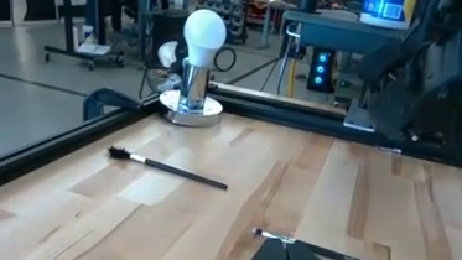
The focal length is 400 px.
> 9 cm of clearance, enough for the white bulb near (203, 30)? Return a boolean.
True
> Distance of the makeup brush near (118, 152) from the lens?
46.2 cm.
